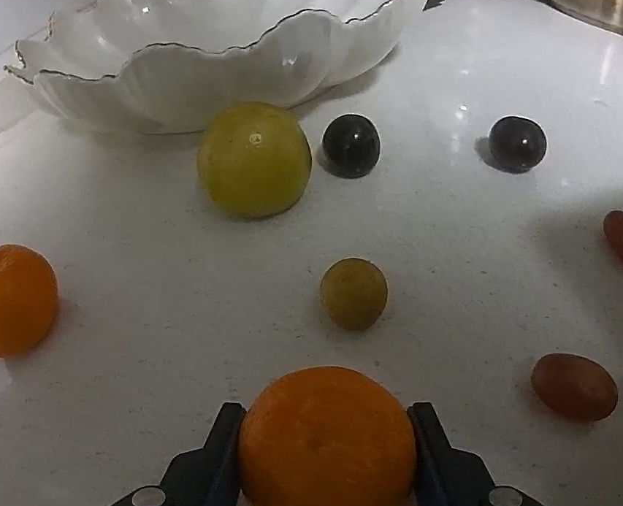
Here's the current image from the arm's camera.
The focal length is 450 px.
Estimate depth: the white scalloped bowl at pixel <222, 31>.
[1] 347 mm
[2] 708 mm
1
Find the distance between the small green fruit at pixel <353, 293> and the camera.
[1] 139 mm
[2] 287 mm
1
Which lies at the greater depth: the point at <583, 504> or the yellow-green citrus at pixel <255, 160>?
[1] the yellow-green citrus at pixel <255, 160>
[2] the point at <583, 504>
1
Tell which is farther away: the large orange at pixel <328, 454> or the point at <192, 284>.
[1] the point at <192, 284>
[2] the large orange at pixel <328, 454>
1
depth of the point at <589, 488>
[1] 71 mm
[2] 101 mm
2
